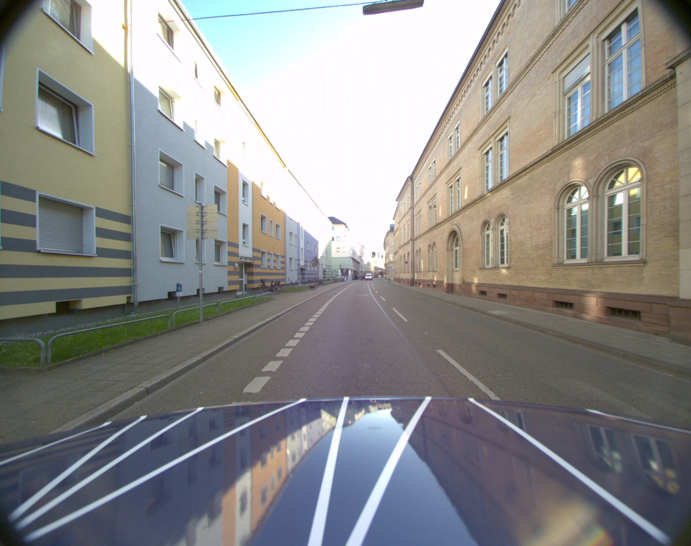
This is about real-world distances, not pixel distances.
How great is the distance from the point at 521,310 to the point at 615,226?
4.30 m

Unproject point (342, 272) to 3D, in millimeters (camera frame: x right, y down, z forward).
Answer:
(-1305, -824, 66637)

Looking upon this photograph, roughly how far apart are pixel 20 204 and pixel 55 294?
2.05 m

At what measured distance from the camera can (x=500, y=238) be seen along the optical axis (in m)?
12.5

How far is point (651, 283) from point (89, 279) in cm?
1431

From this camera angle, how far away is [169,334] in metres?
6.31

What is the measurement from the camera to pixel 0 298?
4.87 metres

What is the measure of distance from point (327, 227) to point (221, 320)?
39.6m

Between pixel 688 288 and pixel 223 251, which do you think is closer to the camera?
pixel 688 288

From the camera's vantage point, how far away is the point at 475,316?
10.0 meters

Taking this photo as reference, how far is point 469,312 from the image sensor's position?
10.9 m

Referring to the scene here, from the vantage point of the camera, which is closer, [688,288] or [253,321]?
[688,288]

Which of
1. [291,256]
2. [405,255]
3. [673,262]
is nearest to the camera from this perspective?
[673,262]

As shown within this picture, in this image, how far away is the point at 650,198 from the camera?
19.3 ft

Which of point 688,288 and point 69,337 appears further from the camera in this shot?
point 69,337

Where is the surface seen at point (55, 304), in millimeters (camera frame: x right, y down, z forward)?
(-6946, 675, 5787)

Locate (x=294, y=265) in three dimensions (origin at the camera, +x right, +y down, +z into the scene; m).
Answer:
(-5.79, -1.10, 27.08)

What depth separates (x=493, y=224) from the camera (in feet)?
41.7

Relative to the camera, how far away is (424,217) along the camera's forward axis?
2614 centimetres

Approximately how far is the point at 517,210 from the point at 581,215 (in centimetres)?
298

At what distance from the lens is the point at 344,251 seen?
6651 cm

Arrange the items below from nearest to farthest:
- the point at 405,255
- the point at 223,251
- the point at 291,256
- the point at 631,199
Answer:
the point at 631,199, the point at 223,251, the point at 291,256, the point at 405,255

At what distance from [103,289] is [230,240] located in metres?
7.37
